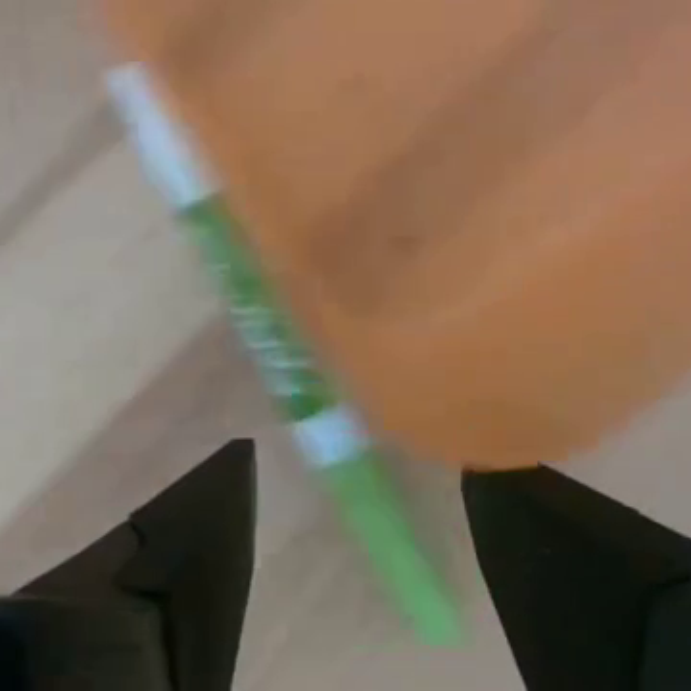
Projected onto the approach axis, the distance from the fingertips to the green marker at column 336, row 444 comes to 2 cm.
